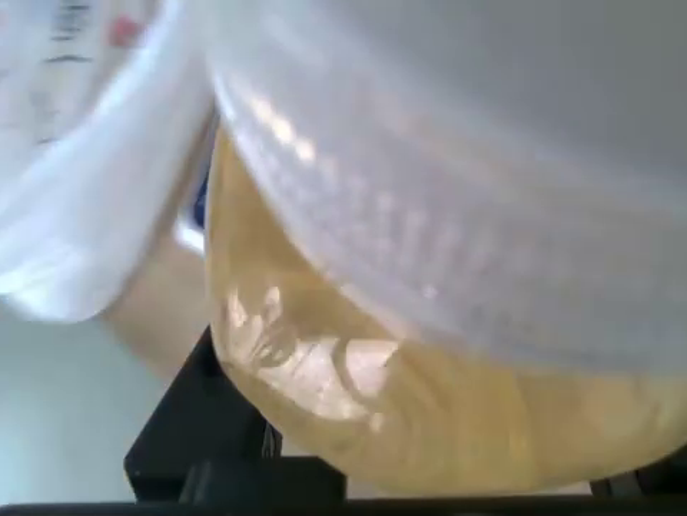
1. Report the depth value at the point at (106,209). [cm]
31.6
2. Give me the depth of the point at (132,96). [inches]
11.1
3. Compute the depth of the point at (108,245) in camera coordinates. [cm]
33.4
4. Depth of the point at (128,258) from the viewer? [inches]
14.0
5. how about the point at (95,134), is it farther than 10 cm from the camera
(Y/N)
Y
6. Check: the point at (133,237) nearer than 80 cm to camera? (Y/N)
Y
